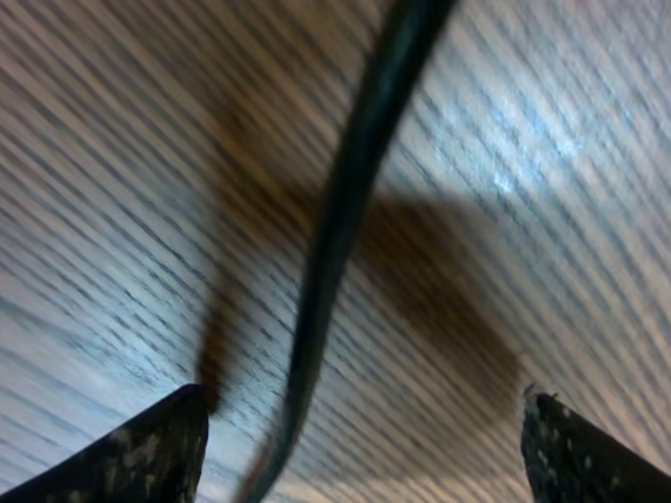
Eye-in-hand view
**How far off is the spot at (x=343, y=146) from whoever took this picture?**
Close to 7.8 centimetres.

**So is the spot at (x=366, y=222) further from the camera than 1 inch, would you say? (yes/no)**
Yes

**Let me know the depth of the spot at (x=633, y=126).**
It's roughly 7.5 centimetres from the lens.

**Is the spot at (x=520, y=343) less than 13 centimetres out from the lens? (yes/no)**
Yes

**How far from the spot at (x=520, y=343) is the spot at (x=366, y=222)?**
4.3 centimetres or so.

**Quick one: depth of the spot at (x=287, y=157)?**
Somewhere near 7.9 centimetres.

